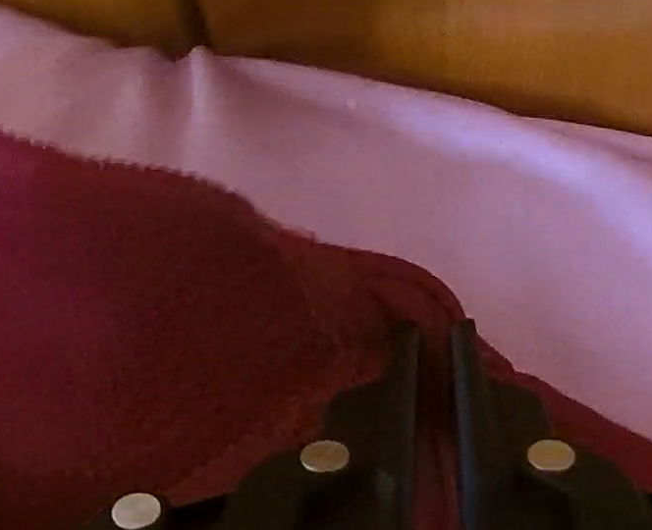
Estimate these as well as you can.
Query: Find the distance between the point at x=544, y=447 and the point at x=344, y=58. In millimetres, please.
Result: 196mm
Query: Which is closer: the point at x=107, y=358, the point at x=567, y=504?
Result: The point at x=567, y=504
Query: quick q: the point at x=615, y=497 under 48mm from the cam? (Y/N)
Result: N
